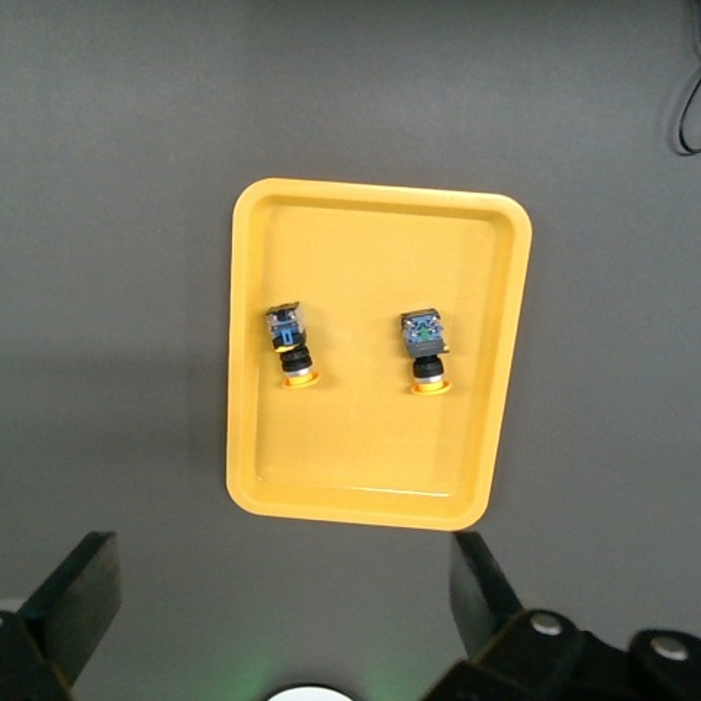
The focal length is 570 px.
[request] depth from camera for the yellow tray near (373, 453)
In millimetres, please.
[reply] Looks like 585 mm.
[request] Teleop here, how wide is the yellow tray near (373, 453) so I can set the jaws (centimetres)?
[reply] Around 26.4 cm across.
